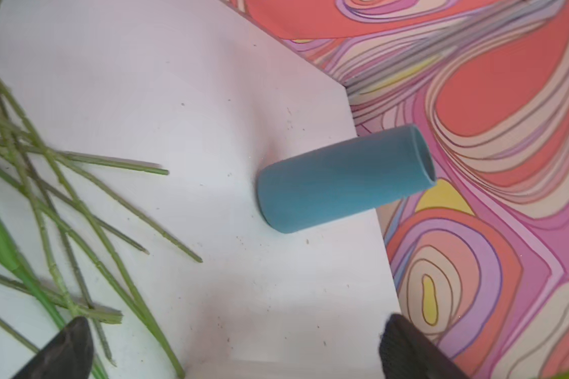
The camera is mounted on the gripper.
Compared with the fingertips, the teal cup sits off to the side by thirteen centimetres to the right.
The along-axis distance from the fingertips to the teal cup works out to twenty-eight centimetres.
